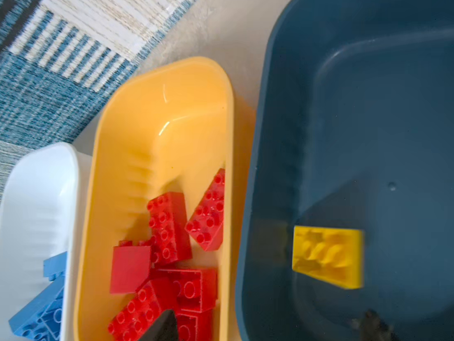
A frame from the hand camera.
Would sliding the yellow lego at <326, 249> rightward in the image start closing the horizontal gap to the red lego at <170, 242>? no
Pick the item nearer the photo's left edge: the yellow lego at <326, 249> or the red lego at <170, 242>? the red lego
